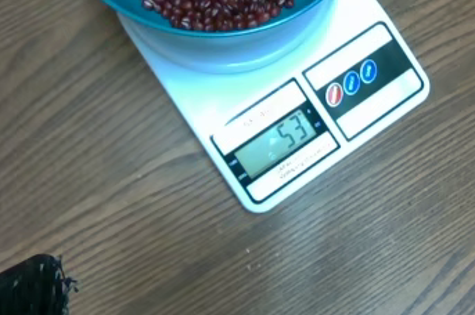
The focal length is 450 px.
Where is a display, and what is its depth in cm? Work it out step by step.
Pixel: (290, 134)
Edges: (243, 165), (308, 121)
Apparent span = sqrt((308 - 243)**2 + (165 - 121)**2) = 78 px
Physical span ~ 5.1 cm
Distance = focal length * physical span / apparent span = 450 * 5.1 / 78 = 29.4 cm
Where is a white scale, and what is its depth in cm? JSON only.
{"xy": [287, 94], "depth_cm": 29.4}
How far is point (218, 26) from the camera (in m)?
0.27
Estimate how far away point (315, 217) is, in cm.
30.4
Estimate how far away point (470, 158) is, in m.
0.32
